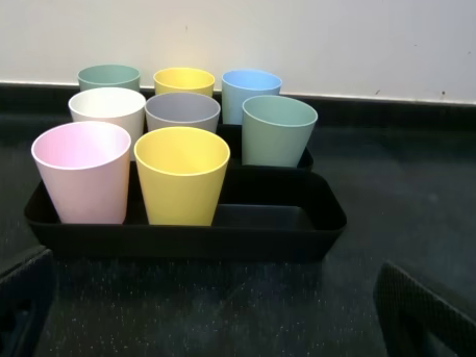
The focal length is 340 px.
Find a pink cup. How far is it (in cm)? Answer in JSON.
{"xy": [83, 174], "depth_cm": 24.4}
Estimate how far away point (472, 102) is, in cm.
49.9
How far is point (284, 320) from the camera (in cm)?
24.0
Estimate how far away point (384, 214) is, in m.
0.34
